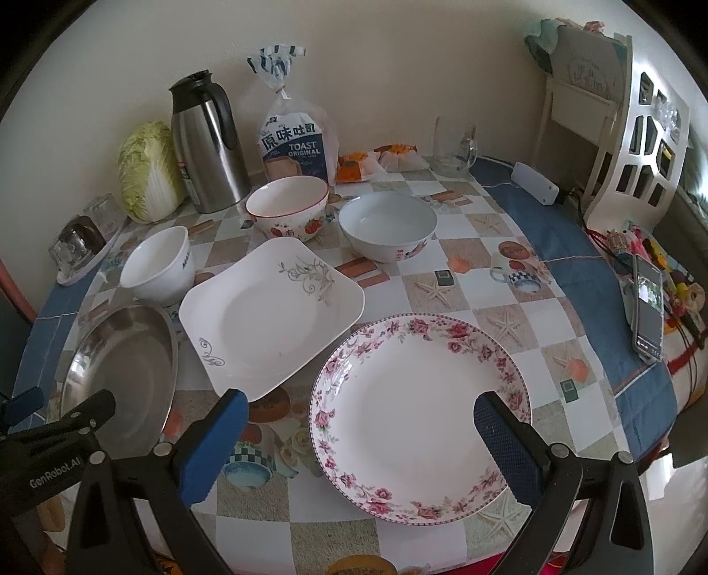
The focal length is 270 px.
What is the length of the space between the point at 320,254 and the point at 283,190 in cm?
12.8

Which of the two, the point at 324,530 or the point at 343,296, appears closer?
the point at 324,530

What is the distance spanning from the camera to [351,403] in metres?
0.219

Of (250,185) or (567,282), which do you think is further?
(250,185)

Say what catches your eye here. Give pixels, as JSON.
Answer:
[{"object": "phone", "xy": [648, 312]}]

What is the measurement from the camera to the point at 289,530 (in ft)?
0.515

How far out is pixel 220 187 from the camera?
0.416 meters

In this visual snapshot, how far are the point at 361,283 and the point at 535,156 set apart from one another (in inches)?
25.11

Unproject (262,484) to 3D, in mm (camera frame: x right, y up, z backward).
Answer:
(-79, -142, -180)

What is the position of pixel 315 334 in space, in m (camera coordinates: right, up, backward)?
(-0.041, -0.022, -0.256)

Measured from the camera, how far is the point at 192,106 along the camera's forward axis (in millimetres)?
290

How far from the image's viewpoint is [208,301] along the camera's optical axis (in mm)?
277

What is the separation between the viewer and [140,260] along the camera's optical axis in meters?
0.294

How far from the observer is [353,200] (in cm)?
32.2

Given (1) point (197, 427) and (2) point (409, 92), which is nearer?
(1) point (197, 427)

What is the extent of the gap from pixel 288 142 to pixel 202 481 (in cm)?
46.4

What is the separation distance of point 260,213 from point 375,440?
0.313 meters

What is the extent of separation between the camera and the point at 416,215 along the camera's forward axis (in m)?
0.322
